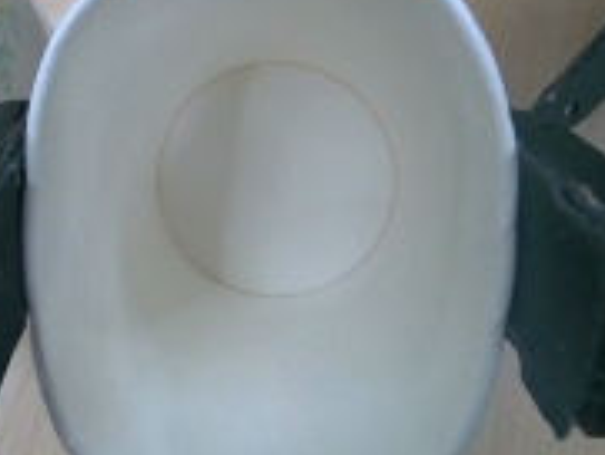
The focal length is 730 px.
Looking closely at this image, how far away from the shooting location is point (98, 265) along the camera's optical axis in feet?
0.33

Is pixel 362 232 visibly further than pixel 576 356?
Yes

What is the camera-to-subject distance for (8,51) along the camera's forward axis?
0.15 m

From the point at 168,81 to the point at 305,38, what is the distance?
0.02 metres

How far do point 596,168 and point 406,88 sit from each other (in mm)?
28

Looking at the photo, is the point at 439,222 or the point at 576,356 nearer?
the point at 576,356

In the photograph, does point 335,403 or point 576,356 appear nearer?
point 576,356

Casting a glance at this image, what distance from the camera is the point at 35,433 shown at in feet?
0.79

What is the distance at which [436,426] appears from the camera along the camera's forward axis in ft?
0.31

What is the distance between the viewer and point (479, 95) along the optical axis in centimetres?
9.5

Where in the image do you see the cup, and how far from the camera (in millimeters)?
[272, 249], 116 millimeters

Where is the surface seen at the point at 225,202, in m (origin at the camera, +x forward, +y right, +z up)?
(0.114, -0.012, 0.004)

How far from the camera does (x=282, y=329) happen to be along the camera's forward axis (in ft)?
0.36

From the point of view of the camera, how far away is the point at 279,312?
0.375 feet

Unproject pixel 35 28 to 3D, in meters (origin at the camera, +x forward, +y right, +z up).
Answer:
(0.164, -0.064, 0.047)

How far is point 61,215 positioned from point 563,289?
0.200 feet

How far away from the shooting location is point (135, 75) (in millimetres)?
99

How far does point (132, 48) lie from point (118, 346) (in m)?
0.04
